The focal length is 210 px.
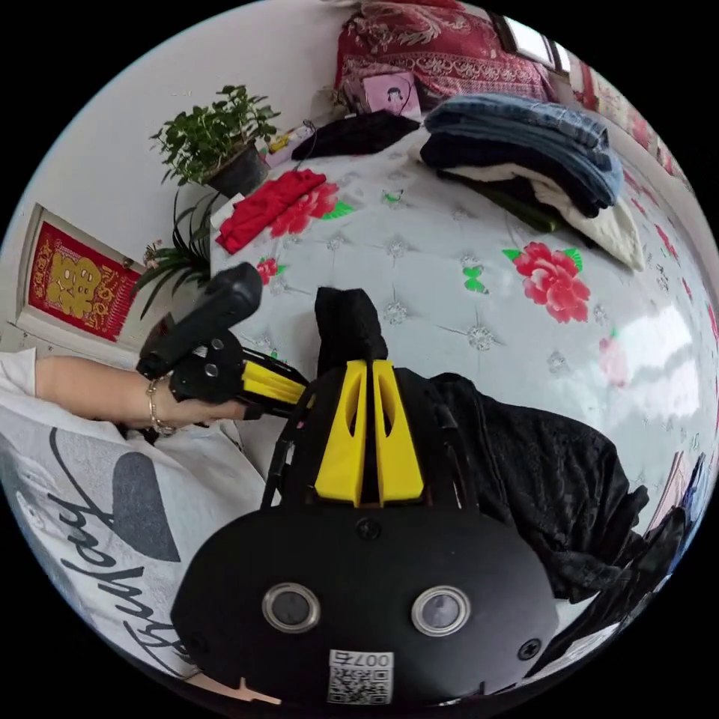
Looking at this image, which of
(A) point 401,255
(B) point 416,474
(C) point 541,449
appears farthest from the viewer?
(A) point 401,255

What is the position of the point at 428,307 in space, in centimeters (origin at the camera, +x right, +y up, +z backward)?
(9.6, 8.4, -28.3)

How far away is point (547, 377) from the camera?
212 millimetres

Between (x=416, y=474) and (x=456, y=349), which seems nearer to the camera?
(x=416, y=474)

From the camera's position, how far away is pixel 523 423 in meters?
0.206

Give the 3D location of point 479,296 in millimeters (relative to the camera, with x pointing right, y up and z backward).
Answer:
(171, 101, -264)

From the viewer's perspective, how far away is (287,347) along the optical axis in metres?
0.337

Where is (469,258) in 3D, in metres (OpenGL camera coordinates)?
(0.172, 0.169, -0.279)

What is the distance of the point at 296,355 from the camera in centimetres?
32.8

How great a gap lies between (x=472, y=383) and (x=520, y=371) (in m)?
0.072

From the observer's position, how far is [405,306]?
0.962 feet

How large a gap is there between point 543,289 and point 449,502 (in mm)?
349

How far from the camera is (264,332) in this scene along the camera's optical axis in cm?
36.1

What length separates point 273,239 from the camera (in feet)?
1.403

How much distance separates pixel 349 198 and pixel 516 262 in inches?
14.54

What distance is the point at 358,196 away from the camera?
14.87 inches

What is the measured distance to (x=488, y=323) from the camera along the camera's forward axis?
9.95 inches

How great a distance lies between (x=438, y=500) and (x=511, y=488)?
0.229m

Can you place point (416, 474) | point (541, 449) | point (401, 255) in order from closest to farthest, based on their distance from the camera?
1. point (416, 474)
2. point (541, 449)
3. point (401, 255)

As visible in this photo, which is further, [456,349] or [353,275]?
[353,275]

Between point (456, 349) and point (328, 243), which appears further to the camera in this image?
point (328, 243)

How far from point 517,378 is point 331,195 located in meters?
0.537
